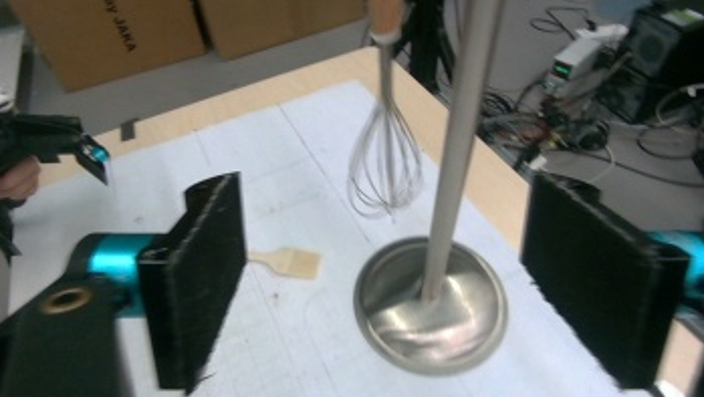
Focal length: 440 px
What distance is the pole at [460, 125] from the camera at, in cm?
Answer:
25.8cm
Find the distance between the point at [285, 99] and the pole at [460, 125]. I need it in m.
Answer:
0.475m
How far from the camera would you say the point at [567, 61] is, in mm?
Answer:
1541mm
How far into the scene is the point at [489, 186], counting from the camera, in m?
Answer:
0.543m
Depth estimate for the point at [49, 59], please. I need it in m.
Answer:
1.680m
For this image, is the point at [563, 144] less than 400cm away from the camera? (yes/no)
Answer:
yes
